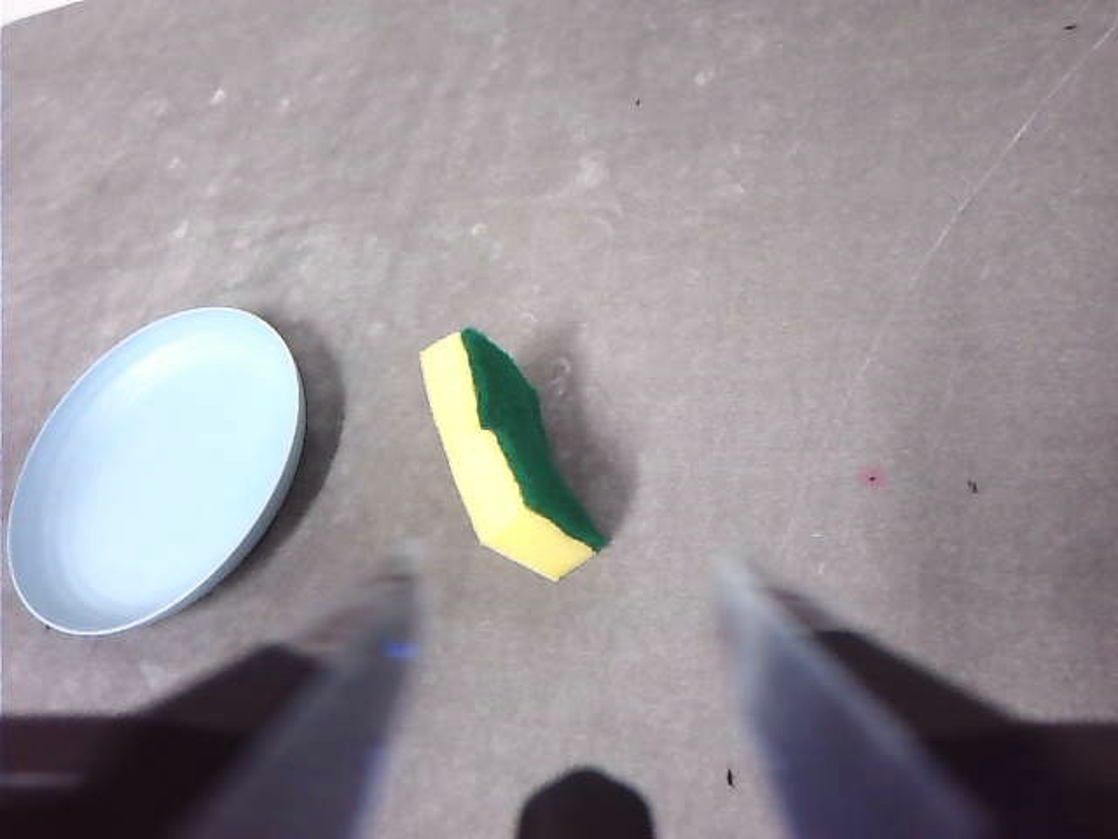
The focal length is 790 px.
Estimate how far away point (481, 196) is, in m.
0.482
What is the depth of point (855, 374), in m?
0.350
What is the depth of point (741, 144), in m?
0.430
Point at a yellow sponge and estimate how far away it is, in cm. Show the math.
Position in the image: (503, 451)
Edges: (446, 338), (560, 577)
Size in pixels = sqrt((560 - 446)**2 + (577 - 338)**2) = 265 px
True size ~ 11.7 cm
Depth = focal length * true size / size in pixels = 790 * 11.7 / 265 = 34.9 cm
